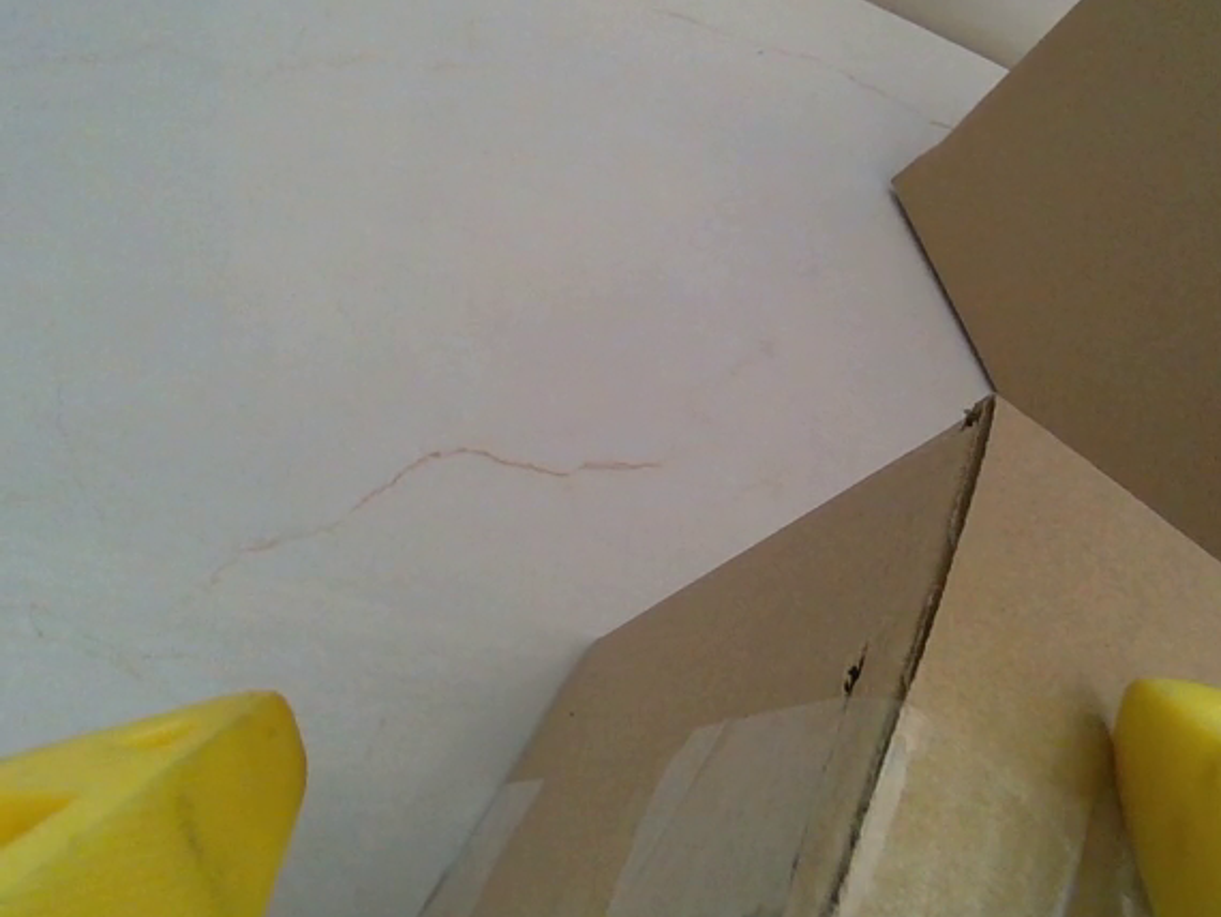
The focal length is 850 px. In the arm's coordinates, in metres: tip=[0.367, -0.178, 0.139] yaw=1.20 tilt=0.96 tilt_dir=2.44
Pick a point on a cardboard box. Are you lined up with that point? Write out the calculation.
Cardboard box: pixel (845, 738)
Where the gripper would land if lowered straight down: (475, 778)
Offset right in the picture ~ 0.007 m
Offset up in the picture ~ -0.002 m
Picture right, in the arm's axes = (cos(yaw), sin(yaw)) = (cos(1.20), sin(1.20)) = (0.362, 0.932)
Picture up, in the arm's axes = (-sin(yaw), cos(yaw)) = (-0.932, 0.362)
Move = offset right * picture right + offset up * picture up = 0.007 * (0.362, 0.932) + (-0.002) * (-0.932, 0.362) = (0.004, 0.006) m
Goal = tip + move = (0.367, -0.178) + (0.004, 0.006) = (0.371, -0.172) m
Distance to move = sqrt(0.004**2 + 0.006**2) = 0.007 m
Lined up (within 0.02 m)? 0.007 < 0.02, so yes
